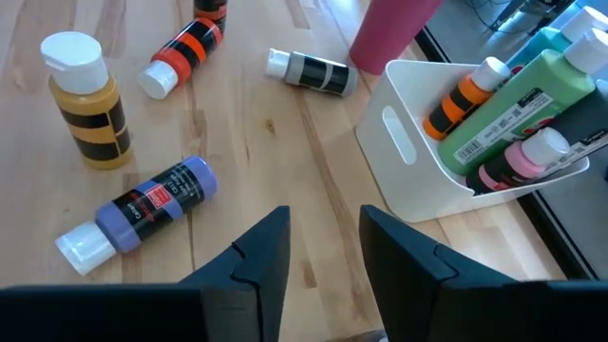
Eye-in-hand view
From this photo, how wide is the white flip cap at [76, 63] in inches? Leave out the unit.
1.1
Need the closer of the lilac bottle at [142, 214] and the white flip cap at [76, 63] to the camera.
white flip cap
